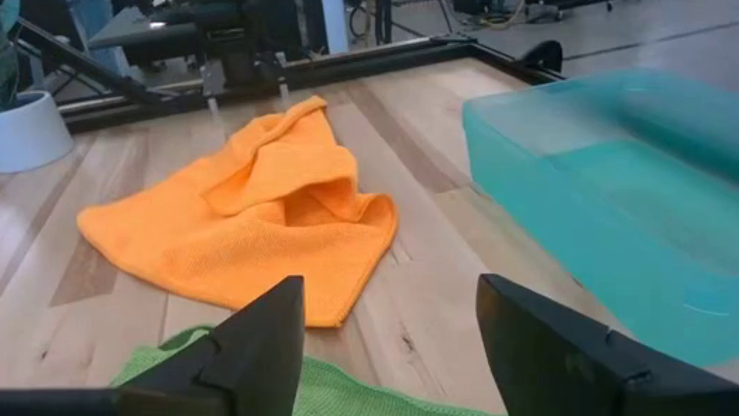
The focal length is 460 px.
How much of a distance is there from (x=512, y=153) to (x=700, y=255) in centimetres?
13.7

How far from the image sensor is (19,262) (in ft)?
1.23

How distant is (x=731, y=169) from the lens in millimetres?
372

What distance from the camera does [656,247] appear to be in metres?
0.23

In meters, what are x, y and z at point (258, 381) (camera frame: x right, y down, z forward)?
(-0.017, 0.026, 0.068)

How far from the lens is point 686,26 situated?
12.585 feet

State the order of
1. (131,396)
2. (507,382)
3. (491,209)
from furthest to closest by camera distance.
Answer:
(491,209), (507,382), (131,396)

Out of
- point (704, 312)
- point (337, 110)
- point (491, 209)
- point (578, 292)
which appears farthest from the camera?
point (337, 110)

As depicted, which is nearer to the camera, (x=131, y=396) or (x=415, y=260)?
(x=131, y=396)

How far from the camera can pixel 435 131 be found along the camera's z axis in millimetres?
516

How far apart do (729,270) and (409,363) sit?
0.697ft

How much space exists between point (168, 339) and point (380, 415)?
147 mm

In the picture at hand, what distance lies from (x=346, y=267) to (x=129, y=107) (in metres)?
0.51

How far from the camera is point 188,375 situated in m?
0.06

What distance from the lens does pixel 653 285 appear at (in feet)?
0.78

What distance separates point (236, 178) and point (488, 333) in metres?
0.37

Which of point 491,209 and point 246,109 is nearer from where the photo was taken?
point 491,209

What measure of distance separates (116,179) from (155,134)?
129mm

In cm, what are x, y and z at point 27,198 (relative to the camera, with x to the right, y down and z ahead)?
(-37.5, -1.1, 48.1)

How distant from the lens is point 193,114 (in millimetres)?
659

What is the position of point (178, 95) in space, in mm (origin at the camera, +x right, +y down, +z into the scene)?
(-286, -169, 672)

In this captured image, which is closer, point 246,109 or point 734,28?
point 246,109

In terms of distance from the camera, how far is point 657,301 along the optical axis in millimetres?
237
